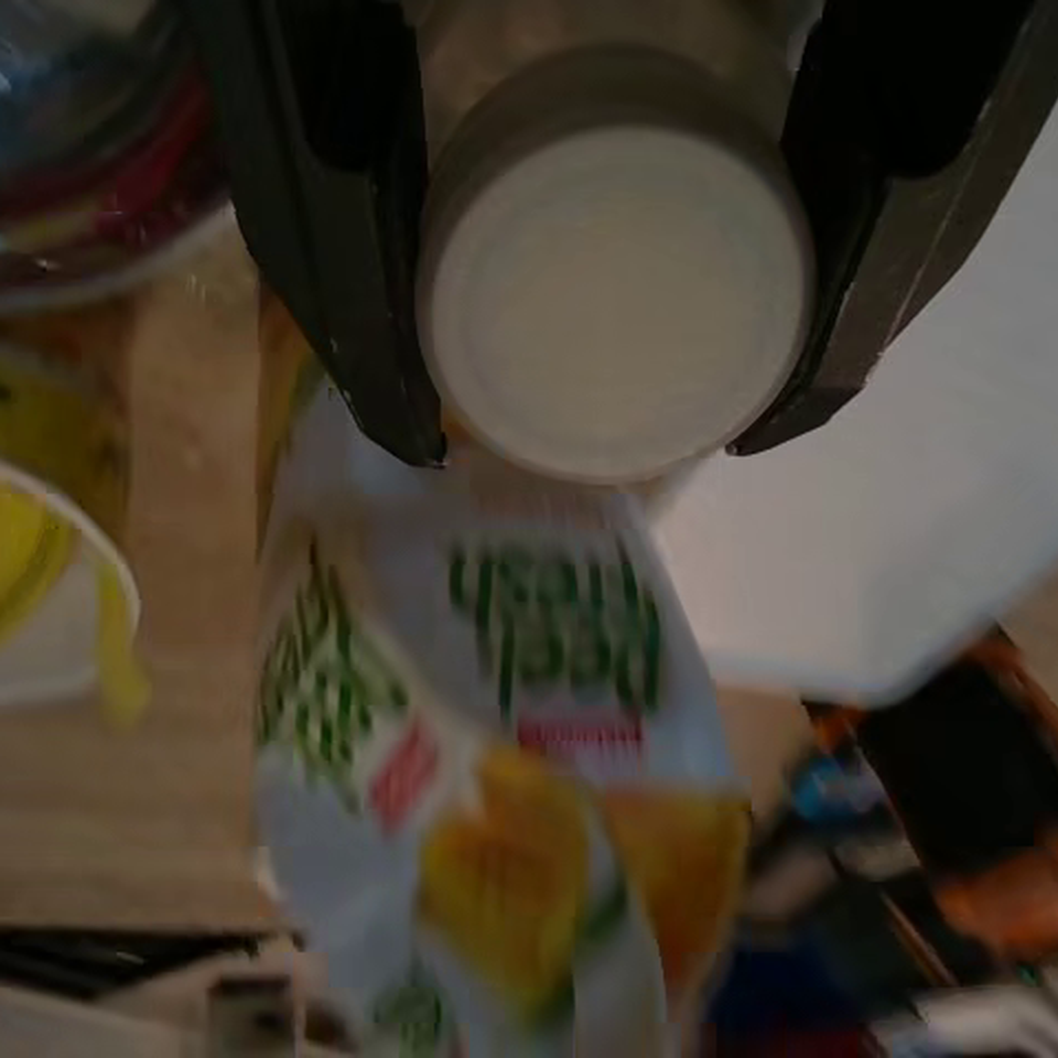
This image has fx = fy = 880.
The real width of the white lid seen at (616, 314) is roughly 0.033 m.
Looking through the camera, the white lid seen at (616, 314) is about 0.076 m away.
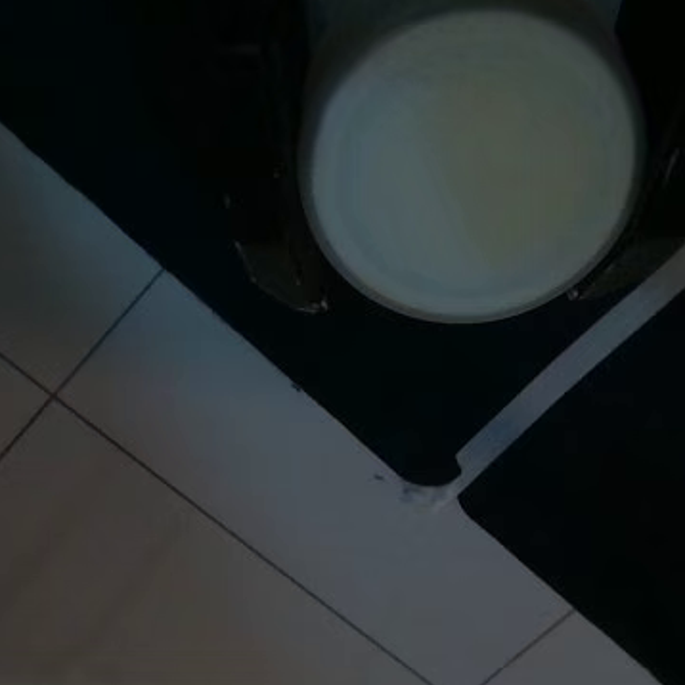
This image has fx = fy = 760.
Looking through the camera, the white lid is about 0.071 m away.
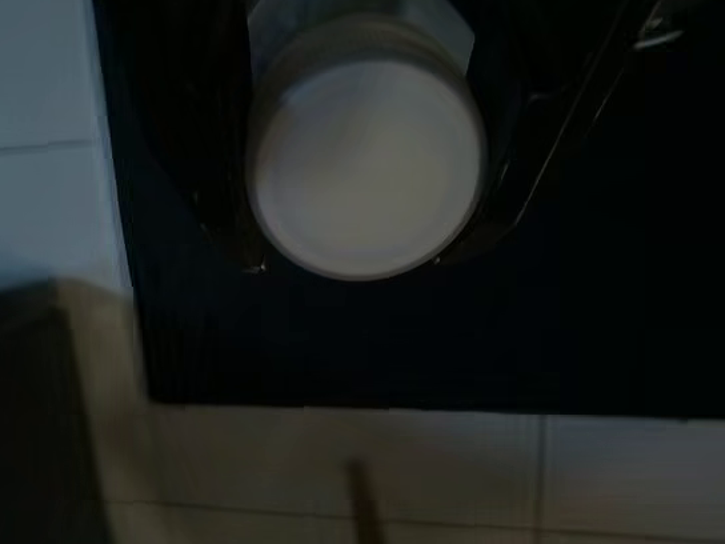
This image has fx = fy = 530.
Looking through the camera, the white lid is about 0.079 m away.
